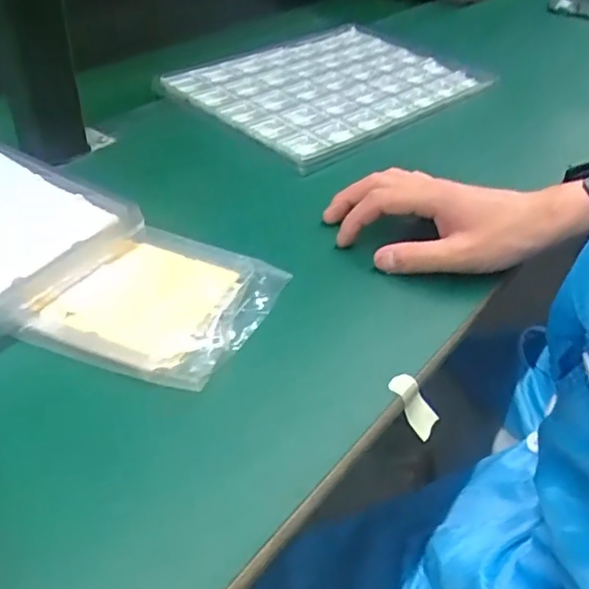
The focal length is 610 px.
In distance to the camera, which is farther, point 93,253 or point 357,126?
point 357,126

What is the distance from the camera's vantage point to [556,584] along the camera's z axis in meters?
0.42

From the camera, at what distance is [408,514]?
0.53 meters

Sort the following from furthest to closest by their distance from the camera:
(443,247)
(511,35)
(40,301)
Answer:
1. (511,35)
2. (443,247)
3. (40,301)

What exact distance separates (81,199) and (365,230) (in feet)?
0.65

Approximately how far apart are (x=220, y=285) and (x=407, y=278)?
12.9cm

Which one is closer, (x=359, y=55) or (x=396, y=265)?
(x=396, y=265)

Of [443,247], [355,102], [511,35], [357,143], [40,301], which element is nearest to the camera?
[40,301]

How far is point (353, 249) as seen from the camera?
439 mm

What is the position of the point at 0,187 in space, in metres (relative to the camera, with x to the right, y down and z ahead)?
(-0.213, -0.077, 0.438)

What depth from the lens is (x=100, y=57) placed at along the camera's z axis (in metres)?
1.10

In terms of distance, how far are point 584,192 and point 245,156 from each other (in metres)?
0.33

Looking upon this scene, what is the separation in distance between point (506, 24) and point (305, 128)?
1.588 feet

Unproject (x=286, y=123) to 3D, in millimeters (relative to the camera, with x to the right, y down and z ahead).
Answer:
(-7, -163, 578)

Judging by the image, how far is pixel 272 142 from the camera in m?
0.54

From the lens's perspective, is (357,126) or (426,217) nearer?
(426,217)

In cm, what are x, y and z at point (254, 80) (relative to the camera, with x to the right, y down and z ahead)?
(-4.3, -23.1, 65.3)

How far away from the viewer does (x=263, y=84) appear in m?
0.65

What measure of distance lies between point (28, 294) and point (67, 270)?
0.03 m

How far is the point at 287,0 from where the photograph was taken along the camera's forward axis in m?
1.24

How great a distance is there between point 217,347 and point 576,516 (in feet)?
0.80

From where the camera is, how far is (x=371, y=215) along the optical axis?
1.391 ft

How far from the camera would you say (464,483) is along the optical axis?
1.767 ft
